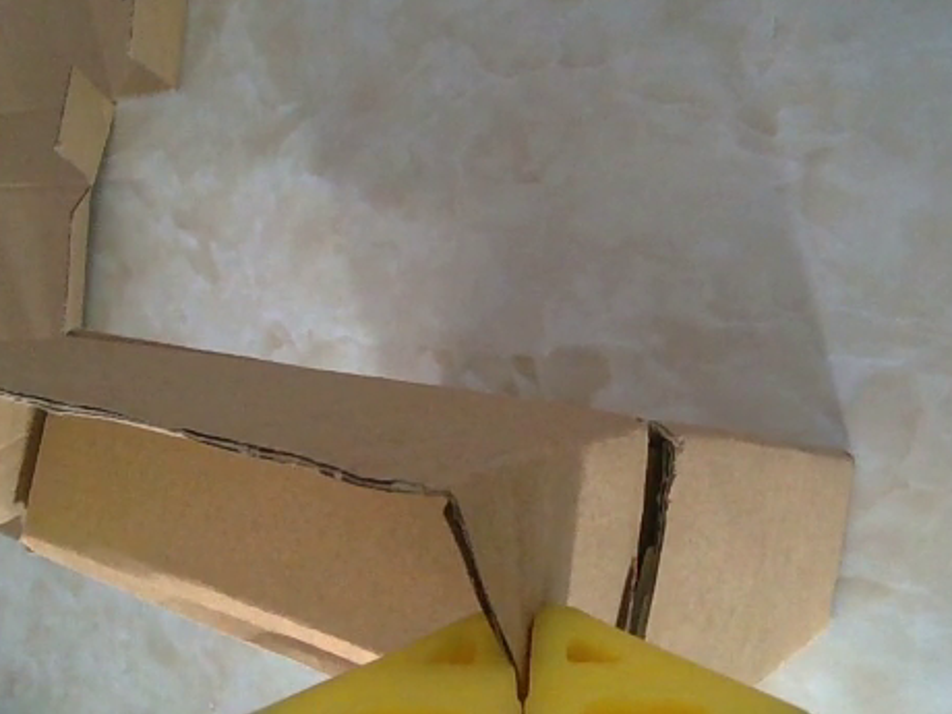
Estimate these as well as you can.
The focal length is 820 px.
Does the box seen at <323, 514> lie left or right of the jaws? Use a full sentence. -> To grasp the box seen at <323, 514>, the jaws have to slide left.
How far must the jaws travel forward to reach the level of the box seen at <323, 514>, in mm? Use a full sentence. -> The box seen at <323, 514> lies ahead of the gripper tips, along the gripper axis, by 38 mm.
